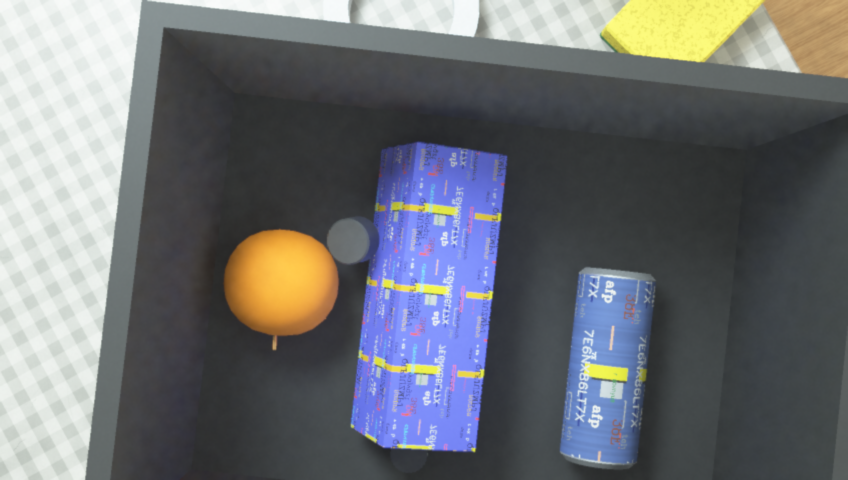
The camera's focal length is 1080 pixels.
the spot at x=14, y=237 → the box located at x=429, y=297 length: 31.6 centimeters
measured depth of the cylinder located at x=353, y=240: 73.0 centimeters
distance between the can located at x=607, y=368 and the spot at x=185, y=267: 28.7 centimeters
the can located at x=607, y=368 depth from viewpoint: 72.9 centimeters
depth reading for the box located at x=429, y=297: 70.0 centimeters
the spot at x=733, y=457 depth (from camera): 73.5 centimeters
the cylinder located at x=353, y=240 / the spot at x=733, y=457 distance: 29.7 centimeters
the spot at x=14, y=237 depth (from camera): 78.6 centimeters
